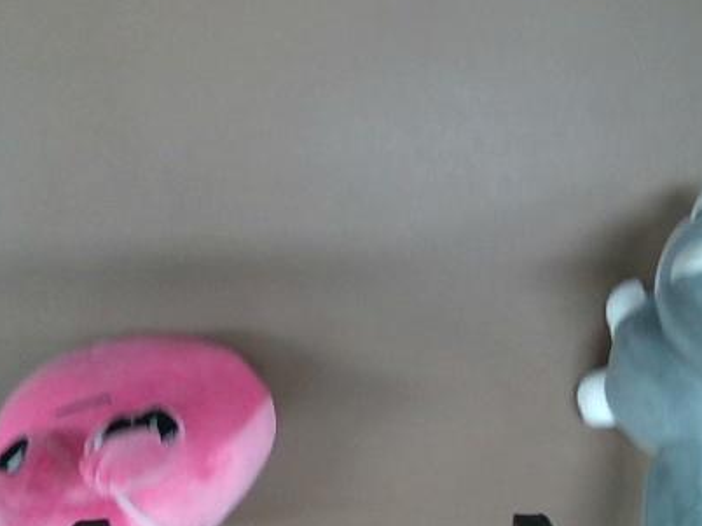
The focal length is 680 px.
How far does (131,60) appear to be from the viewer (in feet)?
1.622

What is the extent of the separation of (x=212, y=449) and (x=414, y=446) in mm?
188

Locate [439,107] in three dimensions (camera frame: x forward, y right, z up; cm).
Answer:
(49.6, 6.4, 11.3)

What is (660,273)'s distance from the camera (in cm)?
40.5

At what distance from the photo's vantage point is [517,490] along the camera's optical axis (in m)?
0.528

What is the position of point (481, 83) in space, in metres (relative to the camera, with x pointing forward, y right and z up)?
(0.494, 0.095, 0.131)

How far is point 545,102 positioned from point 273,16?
20.7 centimetres

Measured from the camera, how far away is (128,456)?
1.115 feet

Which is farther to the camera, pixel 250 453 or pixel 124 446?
pixel 250 453

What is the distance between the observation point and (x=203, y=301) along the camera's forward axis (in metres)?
0.514

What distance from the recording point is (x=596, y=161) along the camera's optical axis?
19.64 inches

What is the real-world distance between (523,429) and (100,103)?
0.402 m

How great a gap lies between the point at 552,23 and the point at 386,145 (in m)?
0.148

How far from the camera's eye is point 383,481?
529 mm

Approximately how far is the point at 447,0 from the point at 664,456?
0.349m

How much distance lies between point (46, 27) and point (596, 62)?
399mm

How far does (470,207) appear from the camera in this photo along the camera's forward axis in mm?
504

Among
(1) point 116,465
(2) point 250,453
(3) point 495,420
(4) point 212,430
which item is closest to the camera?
(1) point 116,465

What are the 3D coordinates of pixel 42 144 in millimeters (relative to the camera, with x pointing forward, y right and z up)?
(502, -227, 87)

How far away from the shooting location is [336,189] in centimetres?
50.4

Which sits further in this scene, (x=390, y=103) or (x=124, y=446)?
(x=390, y=103)

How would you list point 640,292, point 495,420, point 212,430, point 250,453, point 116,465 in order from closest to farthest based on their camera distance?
1. point 116,465
2. point 212,430
3. point 250,453
4. point 640,292
5. point 495,420
